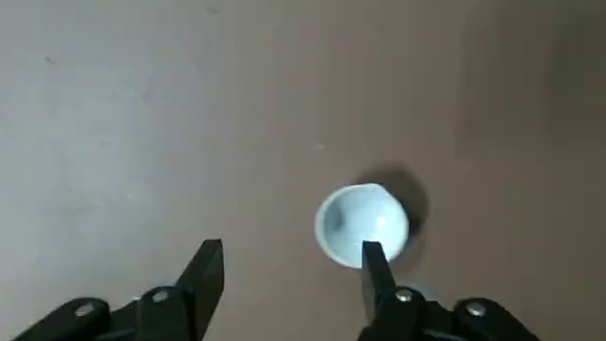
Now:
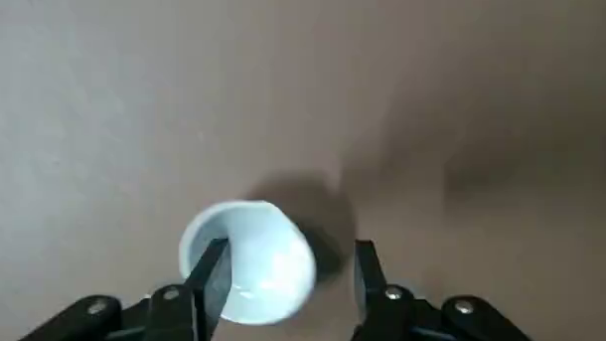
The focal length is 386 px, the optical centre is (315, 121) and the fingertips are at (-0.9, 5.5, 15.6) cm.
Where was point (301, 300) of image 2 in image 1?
[400, 247]
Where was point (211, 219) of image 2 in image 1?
[332, 201]
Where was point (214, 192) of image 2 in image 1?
[330, 183]
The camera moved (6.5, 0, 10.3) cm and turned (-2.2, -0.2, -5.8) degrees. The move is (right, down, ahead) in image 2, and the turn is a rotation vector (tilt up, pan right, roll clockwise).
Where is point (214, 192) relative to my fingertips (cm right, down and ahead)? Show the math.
In image 1: (330, 183)
Lens distortion: small
With the camera's turn undone = (330, 183) rotated by (2.2, 0.2, 5.8) degrees = (326, 169)
Shift in x = 326 - 214 = 112 px
Pixels from centre = 326 - 315 = 11 px
Depth = (focal length * move right - pixels from centre * move ahead) / shift = (386 * 6.5 - 11 * 10.3) / 112 = (2509 - 113.3) / 112 = 2395.7 / 112 = 21.4 cm
Right of the camera = (x - centre x) * depth / focal length = (214 - 315) * 21.4 / 386 = -5.6 cm
Down from the camera = (y - centre y) * depth / focal length = (192 - 121) * 21.4 / 386 = 3.9 cm
From the fingertips = (right, down, depth) - fingertips = (-5.6, 3.9, 21.4) - (-0.9, 5.5, 15.6) = (-4.7, -1.6, 5.8) cm
Would closing now pinch that exact spot? no
